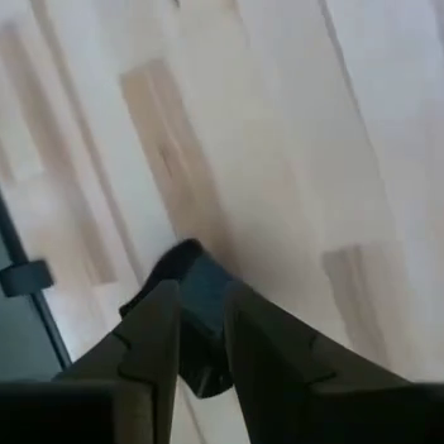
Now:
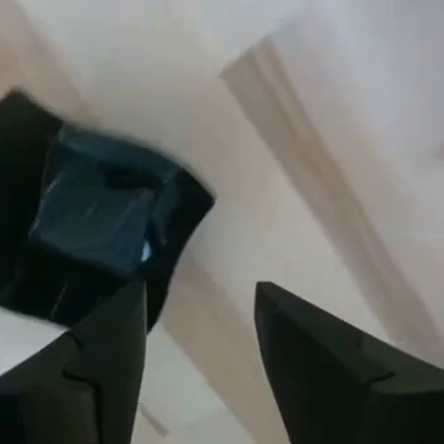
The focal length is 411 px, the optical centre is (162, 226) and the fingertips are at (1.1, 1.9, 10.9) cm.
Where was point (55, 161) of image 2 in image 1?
[191, 273]
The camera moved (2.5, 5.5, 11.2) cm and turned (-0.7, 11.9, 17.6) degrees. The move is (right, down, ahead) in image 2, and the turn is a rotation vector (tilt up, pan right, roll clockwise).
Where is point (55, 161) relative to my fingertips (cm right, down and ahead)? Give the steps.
Same point in image 1: (191, 273)
Lens distortion: small
With the camera's turn undone = (191, 273) rotated by (0.7, -11.9, -17.6) degrees = (119, 270)
Shift in y = 270 - 161 = 109 px
Pixels from centre = 270 - 226 = 44 px
Depth = (focal length * move down - pixels from centre * move ahead) / shift = (411 * 5.5 - 44 * 11.2) / 109 = (2260.5 - 492.8) / 109 = 1767.7 / 109 = 16.2 cm
Right of the camera = (x - centre x) * depth / focal length = (55 - 162) * 16.2 / 411 = -4.2 cm
Down from the camera = (y - centre y) * depth / focal length = (161 - 226) * 16.2 / 411 = -2.6 cm
Offset = (right, down, depth) - fingertips = (-4.2, -2.6, 16.2) - (1.1, 1.9, 10.9) = (-5.3, -4.5, 5.3) cm
If I closed now, would that point be between the fingertips? no
